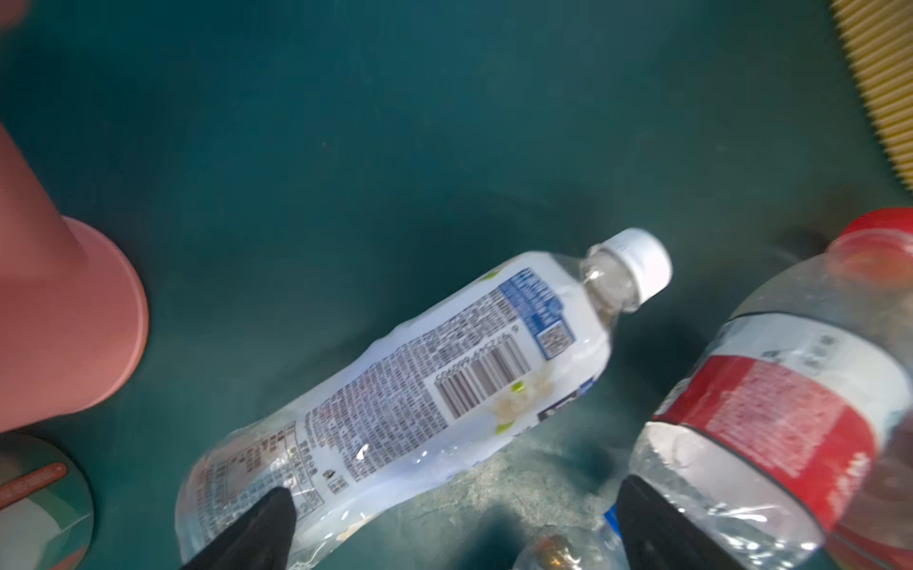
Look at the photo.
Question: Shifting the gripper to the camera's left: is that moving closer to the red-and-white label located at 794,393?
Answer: no

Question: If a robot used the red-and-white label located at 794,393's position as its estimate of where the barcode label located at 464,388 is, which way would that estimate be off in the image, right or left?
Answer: right

